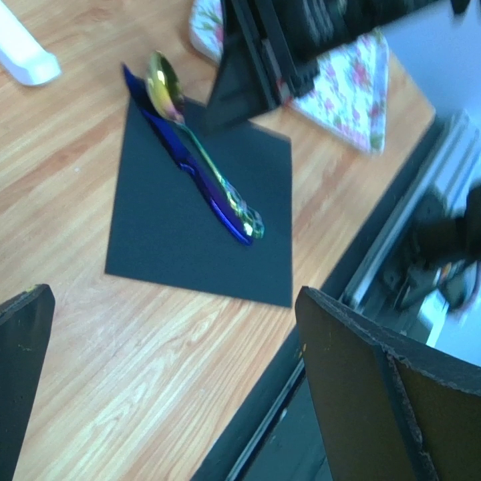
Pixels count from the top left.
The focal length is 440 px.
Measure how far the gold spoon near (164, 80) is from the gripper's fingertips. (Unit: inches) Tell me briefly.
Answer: I'd put it at 12.2 inches.
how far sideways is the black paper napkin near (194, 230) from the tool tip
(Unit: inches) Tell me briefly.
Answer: That's 0.6 inches right.
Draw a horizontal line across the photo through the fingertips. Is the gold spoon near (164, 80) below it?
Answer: No.
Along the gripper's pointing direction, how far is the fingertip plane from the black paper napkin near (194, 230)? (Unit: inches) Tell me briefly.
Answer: Looks like 7.5 inches.
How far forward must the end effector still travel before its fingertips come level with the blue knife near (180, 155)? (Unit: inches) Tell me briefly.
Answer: I'd say 10.0 inches.
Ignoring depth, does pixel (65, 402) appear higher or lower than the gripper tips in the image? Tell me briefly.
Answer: In the image, pixel (65, 402) appears lower than the gripper tips.
